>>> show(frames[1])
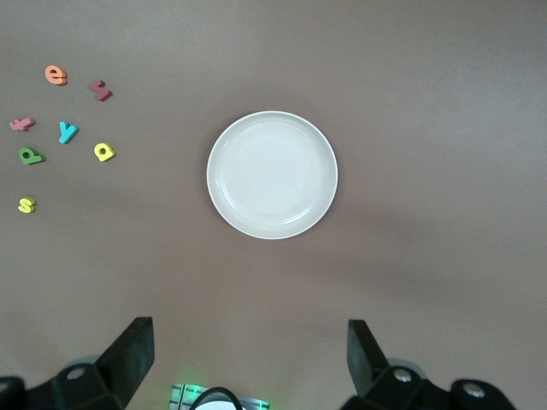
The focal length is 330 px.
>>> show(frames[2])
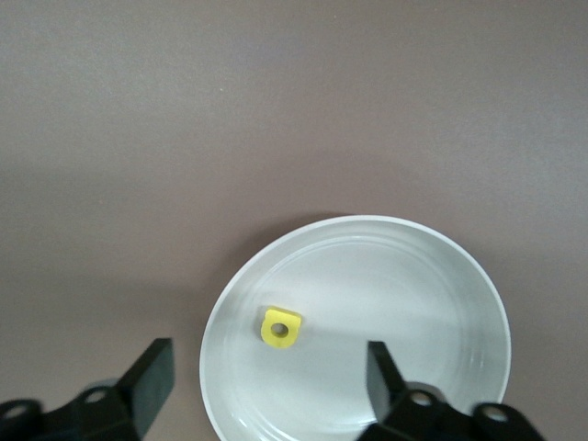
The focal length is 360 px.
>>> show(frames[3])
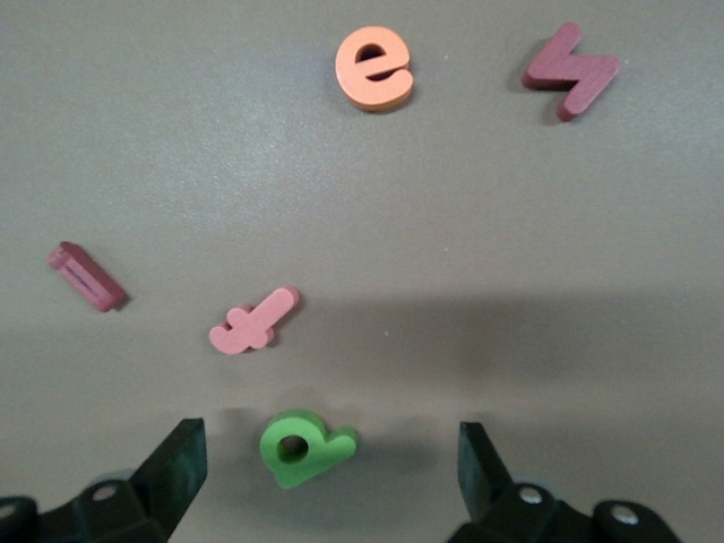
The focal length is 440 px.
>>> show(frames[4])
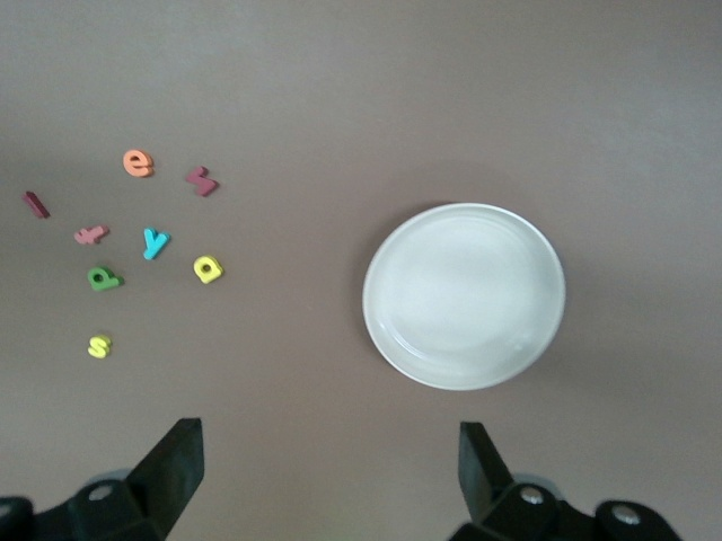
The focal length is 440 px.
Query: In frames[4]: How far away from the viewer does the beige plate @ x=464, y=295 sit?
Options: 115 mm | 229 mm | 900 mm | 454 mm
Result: 454 mm
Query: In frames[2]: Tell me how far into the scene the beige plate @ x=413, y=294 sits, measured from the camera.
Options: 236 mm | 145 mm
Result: 236 mm
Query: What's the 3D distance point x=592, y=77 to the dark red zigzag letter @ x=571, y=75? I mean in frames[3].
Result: 7 mm
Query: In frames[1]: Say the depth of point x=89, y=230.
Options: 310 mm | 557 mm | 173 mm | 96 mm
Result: 557 mm
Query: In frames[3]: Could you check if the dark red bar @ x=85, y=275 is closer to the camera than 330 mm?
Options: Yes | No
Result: Yes
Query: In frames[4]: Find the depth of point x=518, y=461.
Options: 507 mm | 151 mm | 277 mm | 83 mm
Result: 507 mm
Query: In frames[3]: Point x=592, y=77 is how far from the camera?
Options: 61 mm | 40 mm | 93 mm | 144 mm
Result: 144 mm
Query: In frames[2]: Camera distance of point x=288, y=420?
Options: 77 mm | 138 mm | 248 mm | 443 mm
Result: 248 mm
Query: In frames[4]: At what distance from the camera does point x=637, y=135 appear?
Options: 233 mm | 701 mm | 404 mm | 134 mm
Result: 404 mm
